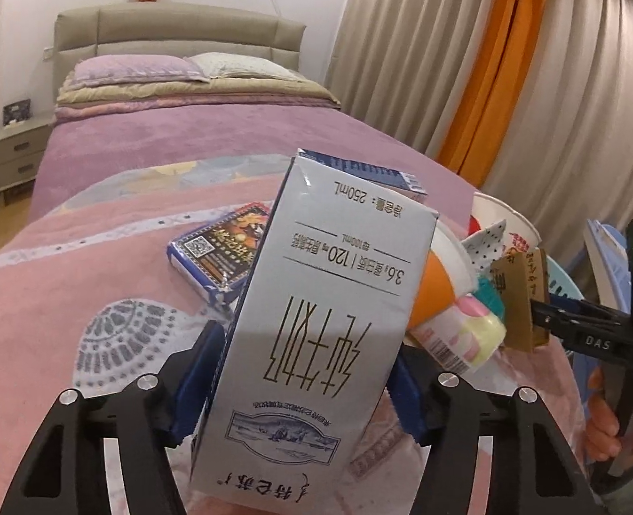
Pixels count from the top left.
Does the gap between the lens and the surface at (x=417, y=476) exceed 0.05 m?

yes

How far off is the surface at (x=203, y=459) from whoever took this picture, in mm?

about 79 mm

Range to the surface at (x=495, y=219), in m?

about 0.259 m

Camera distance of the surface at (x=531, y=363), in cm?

about 21.2 cm

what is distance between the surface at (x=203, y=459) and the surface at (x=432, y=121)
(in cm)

about 222.5 cm

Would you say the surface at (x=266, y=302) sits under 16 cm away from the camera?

yes

